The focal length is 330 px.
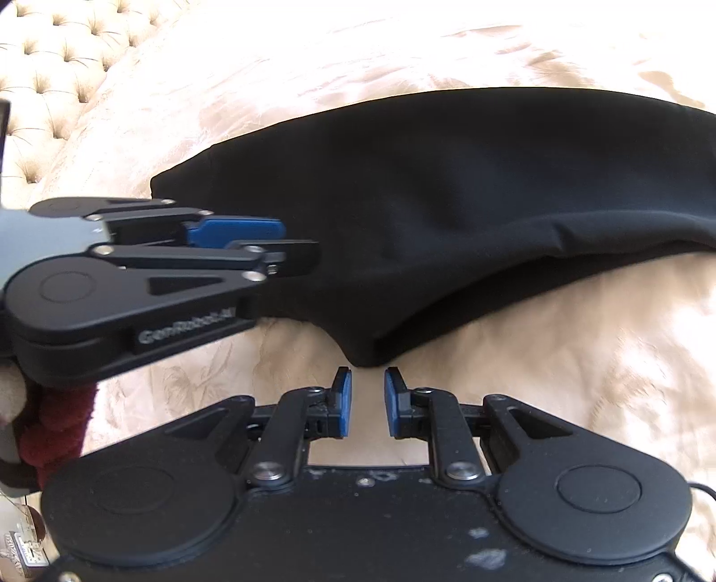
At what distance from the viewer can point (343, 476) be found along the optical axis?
57 mm

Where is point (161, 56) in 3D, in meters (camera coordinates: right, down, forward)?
(-0.443, -0.520, 0.475)

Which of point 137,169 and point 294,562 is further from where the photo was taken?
point 137,169

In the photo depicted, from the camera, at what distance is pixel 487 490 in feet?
0.169

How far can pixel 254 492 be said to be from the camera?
2.00 inches

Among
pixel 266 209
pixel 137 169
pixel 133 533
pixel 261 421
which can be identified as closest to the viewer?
pixel 133 533

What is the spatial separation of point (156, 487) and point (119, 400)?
0.281 meters

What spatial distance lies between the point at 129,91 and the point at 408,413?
772 millimetres

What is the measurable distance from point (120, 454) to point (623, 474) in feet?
0.346

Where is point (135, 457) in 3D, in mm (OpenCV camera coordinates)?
(-49, 34, 52)

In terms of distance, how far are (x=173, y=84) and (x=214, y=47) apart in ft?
0.312

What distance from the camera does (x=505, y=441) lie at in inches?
2.71

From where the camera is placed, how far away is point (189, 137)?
31.2 centimetres

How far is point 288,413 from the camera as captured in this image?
79mm

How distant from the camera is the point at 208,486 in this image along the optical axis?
49mm

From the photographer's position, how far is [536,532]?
0.038 metres

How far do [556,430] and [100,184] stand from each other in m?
0.579

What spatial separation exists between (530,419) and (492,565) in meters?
0.048

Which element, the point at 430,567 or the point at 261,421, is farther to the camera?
the point at 261,421

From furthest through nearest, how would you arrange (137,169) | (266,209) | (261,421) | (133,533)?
(137,169) → (266,209) → (261,421) → (133,533)

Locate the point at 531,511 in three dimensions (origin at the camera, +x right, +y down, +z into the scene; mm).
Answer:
(28, 37, 43)

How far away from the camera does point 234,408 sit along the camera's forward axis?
0.264 feet

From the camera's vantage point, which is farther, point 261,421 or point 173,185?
point 173,185
